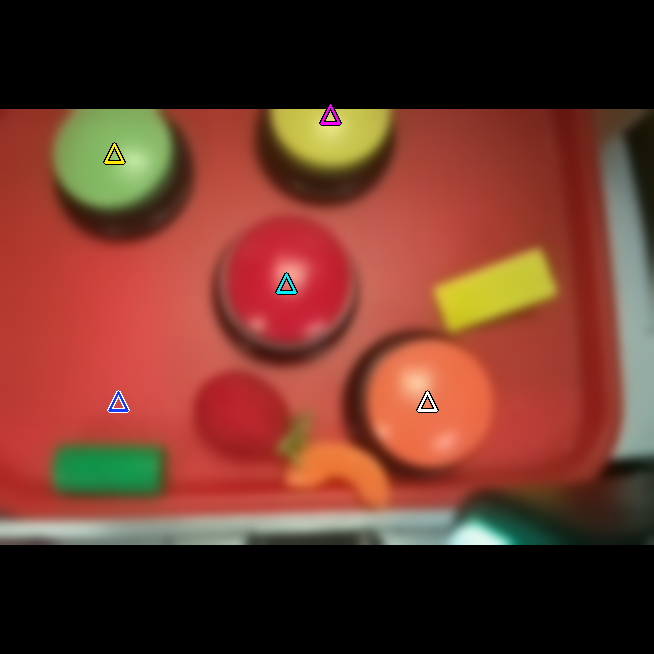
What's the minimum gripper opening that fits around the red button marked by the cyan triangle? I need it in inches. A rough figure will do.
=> 3 inches
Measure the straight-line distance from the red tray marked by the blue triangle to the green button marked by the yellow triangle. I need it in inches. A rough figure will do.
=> 6 inches
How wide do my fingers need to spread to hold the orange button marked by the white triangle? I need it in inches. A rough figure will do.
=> 3 inches
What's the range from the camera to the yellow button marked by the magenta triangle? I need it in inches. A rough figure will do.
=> 11 inches
